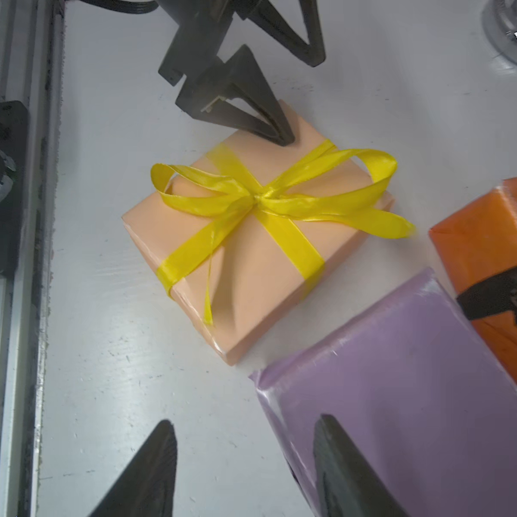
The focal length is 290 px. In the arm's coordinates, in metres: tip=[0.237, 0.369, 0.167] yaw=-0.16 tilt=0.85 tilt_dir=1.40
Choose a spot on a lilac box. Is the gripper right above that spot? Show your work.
Lilac box: pixel (462, 453)
Going straight down, the gripper lands at: (217, 407)
Offset right in the picture ≈ 0.133 m
Offset up in the picture ≈ -0.017 m
Picture right, in the arm's axes = (cos(yaw), sin(yaw)) = (cos(-0.16), sin(-0.16)) = (0.987, -0.159)
Picture up, in the arm's axes = (-sin(yaw), cos(yaw)) = (0.159, 0.987)
Move = offset right × picture right + offset up × picture up = 0.133 × (0.987, -0.159) + (-0.017) × (0.159, 0.987) = (0.129, -0.038) m
New position = tip + move = (0.237, 0.369) + (0.129, -0.038) = (0.366, 0.331) m
Length of the move = √(0.129² + (-0.038)²) = 0.134 m
Lined up (within 0.02 m)? 0.134 ≥ 0.02, so no
